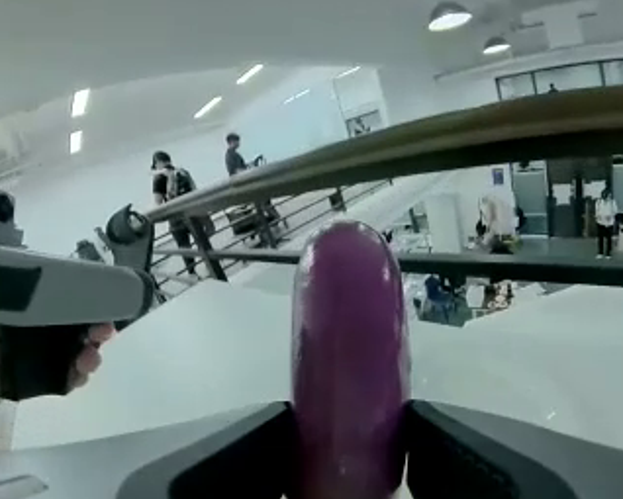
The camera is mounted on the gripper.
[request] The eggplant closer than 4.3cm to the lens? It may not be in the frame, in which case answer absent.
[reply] No
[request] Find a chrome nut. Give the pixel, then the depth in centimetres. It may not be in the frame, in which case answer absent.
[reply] absent
